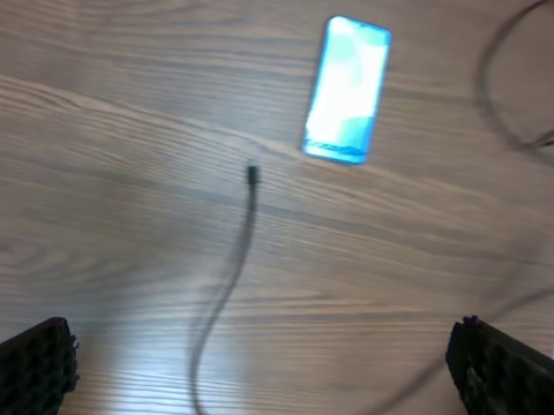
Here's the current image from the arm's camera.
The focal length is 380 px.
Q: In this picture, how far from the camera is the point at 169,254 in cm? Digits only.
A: 40.2
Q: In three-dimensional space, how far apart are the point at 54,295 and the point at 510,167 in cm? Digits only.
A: 57.1
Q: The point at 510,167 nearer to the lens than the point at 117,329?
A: no
